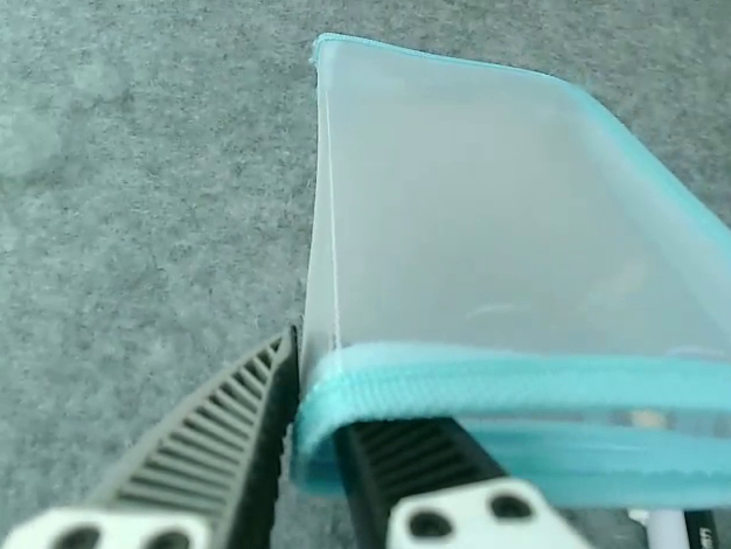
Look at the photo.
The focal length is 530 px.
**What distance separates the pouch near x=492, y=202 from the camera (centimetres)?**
Around 22.0 centimetres

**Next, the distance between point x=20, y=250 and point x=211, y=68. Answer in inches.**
Around 4.8 inches

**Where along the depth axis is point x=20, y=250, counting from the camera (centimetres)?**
Around 20.6 centimetres

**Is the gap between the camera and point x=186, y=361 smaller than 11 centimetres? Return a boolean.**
False

